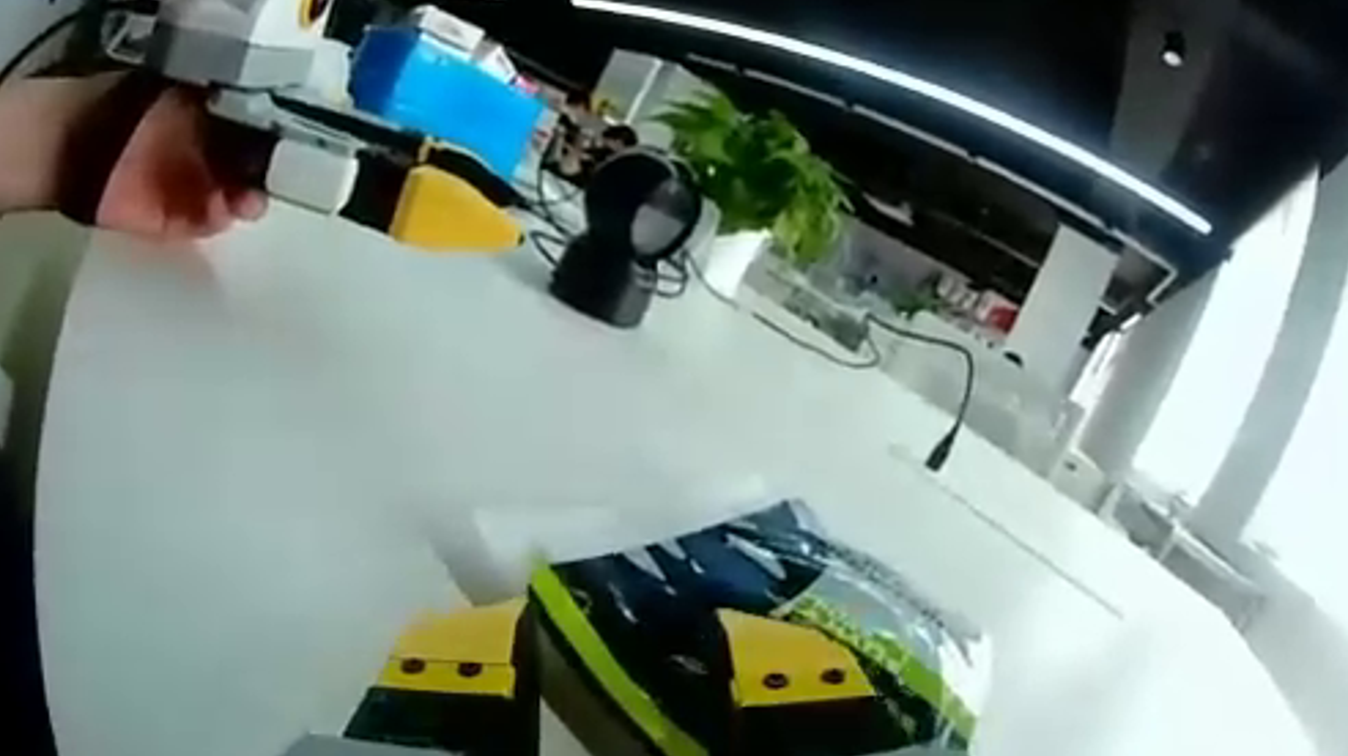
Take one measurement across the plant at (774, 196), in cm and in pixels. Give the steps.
Physical size ≈ 32.8 cm
Edge pixels: (712, 90), (812, 260)
Size in pixels = sqrt((812 - 712)^2 + (260 - 90)^2) = 197 px
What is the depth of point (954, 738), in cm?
11.9
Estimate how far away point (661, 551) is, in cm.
17.2
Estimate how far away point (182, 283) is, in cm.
18.7
